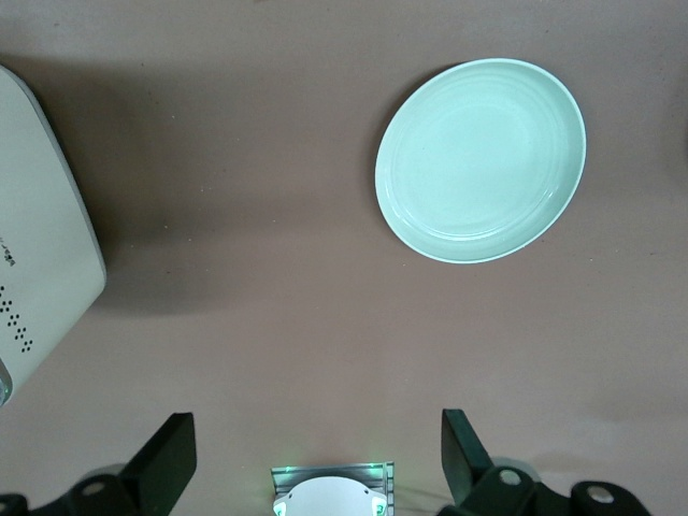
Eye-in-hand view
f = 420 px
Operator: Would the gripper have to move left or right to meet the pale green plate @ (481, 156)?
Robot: right
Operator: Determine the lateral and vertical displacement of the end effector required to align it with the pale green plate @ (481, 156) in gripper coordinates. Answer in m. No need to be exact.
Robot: right: 0.14 meters; up: 0.14 meters
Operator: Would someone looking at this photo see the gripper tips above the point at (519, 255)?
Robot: no
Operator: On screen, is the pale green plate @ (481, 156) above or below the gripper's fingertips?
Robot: above
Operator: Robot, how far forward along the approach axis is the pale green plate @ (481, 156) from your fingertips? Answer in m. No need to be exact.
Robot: 0.25 meters
